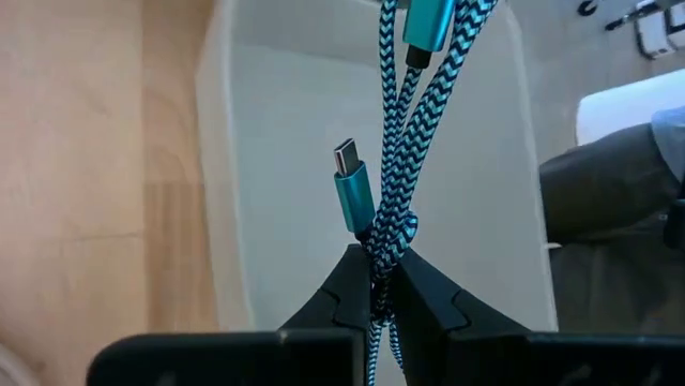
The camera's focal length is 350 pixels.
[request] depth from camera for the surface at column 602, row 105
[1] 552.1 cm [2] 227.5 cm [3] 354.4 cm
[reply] 2
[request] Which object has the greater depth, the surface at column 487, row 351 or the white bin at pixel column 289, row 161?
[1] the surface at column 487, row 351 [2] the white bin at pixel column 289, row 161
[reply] 2
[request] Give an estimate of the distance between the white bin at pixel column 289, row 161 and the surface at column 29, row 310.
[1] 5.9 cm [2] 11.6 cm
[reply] 2
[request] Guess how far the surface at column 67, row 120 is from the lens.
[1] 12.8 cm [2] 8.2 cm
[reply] 1
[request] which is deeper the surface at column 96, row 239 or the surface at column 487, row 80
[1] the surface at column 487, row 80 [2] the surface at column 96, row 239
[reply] 1
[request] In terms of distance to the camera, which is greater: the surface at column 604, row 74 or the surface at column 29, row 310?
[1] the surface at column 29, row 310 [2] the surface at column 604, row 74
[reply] 2
